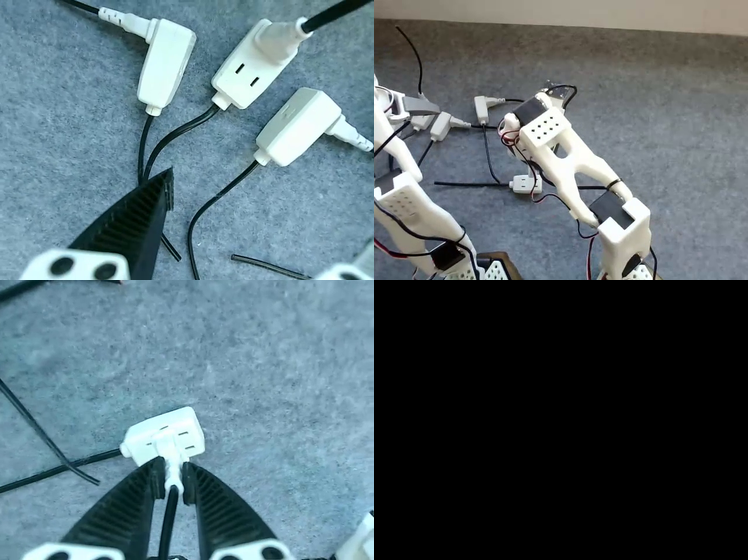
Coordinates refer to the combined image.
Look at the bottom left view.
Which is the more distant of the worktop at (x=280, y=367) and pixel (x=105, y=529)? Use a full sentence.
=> Of the worktop at (x=280, y=367) and pixel (x=105, y=529), the more remote from the camera is the worktop at (x=280, y=367).
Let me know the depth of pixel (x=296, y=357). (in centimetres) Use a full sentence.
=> In this image, the depth of pixel (x=296, y=357) is roughly 17.3cm.
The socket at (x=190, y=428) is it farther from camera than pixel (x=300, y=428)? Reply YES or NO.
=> NO
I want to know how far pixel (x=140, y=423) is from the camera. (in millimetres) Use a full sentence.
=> Seen from the camera, pixel (x=140, y=423) lies at a depth of 182mm.
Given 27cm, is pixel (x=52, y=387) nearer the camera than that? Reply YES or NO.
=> YES
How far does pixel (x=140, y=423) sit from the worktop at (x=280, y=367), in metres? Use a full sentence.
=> The worktop at (x=280, y=367) and pixel (x=140, y=423) are 0.102m apart.
